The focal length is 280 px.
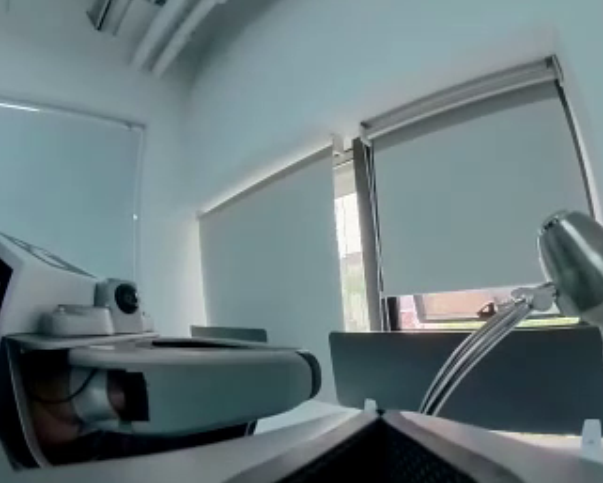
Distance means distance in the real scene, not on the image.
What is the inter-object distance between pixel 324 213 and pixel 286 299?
16.95 inches

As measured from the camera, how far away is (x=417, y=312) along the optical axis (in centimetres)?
120.8

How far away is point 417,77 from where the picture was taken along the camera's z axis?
83.2 centimetres

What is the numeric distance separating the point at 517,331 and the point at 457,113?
2.462 ft

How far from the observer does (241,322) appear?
1.575m

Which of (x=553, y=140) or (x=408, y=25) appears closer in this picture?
(x=553, y=140)

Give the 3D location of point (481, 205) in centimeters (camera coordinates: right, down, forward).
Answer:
(54.2, -12.5, 75.4)

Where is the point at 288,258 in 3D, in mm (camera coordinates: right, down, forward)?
(-61, 75, 1312)

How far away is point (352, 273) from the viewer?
113.8 cm

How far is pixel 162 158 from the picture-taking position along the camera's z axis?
2027mm

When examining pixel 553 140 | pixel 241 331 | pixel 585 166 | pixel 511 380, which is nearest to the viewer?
pixel 511 380

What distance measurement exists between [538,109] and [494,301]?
74.3 cm

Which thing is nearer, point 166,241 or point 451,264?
point 451,264

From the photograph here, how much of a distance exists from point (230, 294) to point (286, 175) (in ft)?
2.497

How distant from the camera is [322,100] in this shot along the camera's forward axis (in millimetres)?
1108

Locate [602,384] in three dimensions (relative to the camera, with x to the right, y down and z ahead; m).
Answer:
(0.544, 0.263, 0.292)

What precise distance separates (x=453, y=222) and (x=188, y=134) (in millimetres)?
1921

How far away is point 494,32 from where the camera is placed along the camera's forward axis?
626mm

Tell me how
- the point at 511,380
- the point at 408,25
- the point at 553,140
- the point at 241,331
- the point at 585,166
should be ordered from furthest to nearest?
the point at 241,331, the point at 408,25, the point at 553,140, the point at 585,166, the point at 511,380

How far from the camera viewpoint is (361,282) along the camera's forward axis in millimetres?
1108

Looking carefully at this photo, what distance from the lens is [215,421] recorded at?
0.093 meters

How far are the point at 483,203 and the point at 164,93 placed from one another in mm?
2305
